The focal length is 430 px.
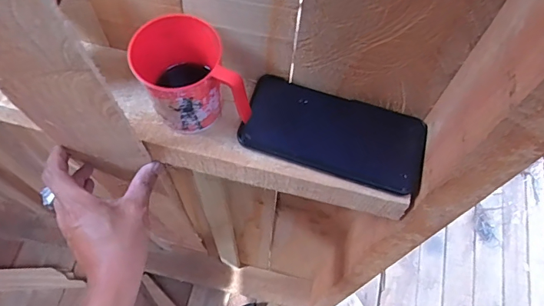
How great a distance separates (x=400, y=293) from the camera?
1305 mm

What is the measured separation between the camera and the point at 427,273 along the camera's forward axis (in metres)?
1.333

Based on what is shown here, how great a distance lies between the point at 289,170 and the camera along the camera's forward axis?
387mm

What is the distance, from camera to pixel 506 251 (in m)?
1.365

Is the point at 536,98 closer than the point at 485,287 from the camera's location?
Yes

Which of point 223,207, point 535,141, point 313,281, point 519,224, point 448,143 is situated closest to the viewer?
point 535,141

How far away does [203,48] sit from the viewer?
38.6 centimetres

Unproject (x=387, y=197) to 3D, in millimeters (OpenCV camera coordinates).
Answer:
(101, 39, 378)

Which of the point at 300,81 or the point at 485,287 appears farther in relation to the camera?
the point at 485,287

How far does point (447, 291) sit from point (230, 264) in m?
0.667

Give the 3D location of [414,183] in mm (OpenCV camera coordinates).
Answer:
(124, 26, 376)

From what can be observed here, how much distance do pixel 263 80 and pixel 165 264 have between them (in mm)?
1011

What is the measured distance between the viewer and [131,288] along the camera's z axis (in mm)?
373

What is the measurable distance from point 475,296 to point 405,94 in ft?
3.773

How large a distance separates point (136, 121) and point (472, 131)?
283 mm

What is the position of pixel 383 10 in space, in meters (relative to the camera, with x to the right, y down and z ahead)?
(0.080, -0.103, 0.311)

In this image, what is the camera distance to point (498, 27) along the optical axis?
0.281m

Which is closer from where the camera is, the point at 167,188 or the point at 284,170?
the point at 284,170

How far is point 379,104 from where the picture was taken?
1.344ft

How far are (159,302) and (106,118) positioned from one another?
1090 mm

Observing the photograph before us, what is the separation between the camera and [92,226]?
38.2cm

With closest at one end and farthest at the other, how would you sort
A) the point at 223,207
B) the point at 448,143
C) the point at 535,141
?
the point at 535,141
the point at 448,143
the point at 223,207

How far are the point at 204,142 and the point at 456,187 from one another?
0.709 ft
